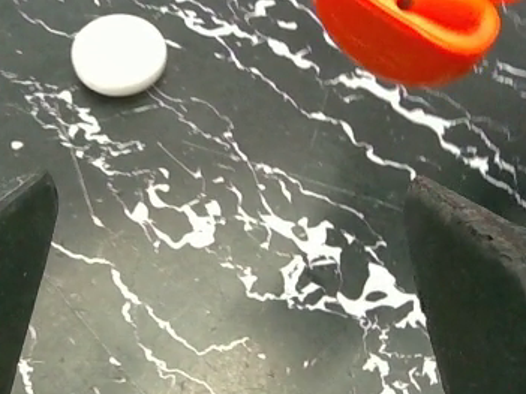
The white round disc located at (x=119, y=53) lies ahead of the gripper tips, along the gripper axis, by fourteen centimetres.
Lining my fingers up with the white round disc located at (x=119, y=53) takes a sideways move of six centimetres left.
